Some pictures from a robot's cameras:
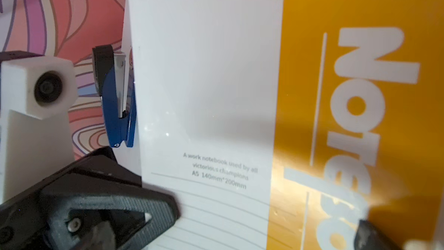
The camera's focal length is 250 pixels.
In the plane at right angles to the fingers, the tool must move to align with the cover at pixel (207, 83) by 1.6 cm left and 3.8 cm up.
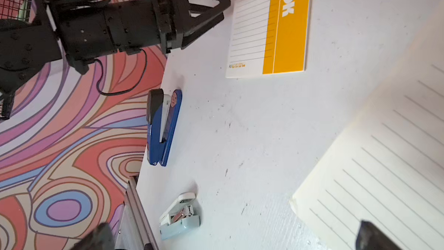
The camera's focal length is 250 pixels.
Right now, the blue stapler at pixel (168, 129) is 44.0 cm from the gripper tips.
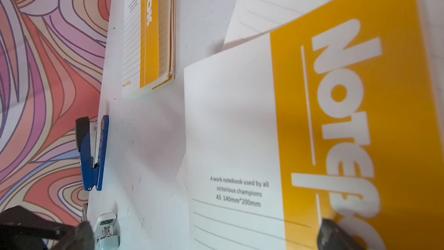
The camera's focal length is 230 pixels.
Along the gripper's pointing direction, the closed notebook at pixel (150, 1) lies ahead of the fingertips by 24.7 cm.
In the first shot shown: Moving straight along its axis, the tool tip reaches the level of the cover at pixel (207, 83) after 4.8 cm.
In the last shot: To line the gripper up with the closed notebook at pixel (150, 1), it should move 7.7 cm left and 6.2 cm up.
